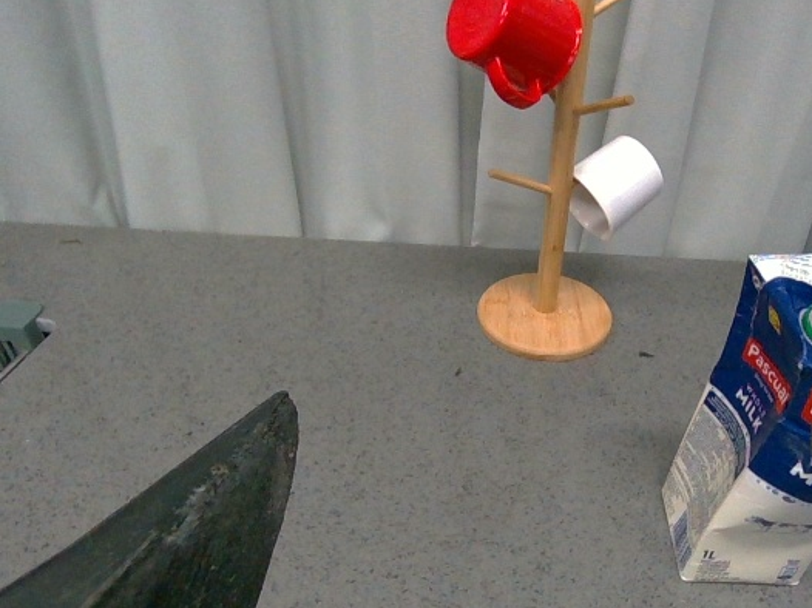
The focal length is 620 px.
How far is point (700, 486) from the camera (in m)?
0.380
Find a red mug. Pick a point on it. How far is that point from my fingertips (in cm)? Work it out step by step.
Where the fingertips would meet: at (556, 415), depth ≈ 10.2 cm
Red mug: at (510, 27), depth ≈ 39.5 cm
Ahead = object depth - fingertip depth = 39.5 - 10.2 = 29.3 cm
Right of the fingertips ≈ 0.0 cm
Down from the fingertips ≈ -19.6 cm
Total distance = sqrt(ahead^2 + right^2 + down^2) = sqrt(29.3^2 + 0.0^2 + (-19.6)^2) = 35.3 cm
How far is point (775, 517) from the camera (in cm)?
32.2
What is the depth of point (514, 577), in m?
0.377
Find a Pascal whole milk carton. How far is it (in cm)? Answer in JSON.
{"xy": [749, 517], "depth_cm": 32.8}
